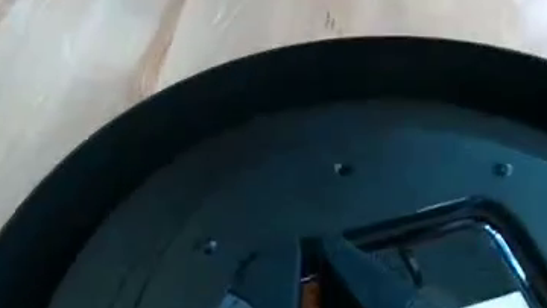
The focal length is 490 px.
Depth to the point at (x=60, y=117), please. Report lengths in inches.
~7.4 in
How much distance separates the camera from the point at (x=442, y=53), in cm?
~16.3 cm
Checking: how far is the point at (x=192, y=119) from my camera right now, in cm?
~16.2 cm
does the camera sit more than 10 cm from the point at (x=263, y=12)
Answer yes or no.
Yes
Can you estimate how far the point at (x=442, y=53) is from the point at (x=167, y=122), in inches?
~3.6 in
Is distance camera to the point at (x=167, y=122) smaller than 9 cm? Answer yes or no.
No
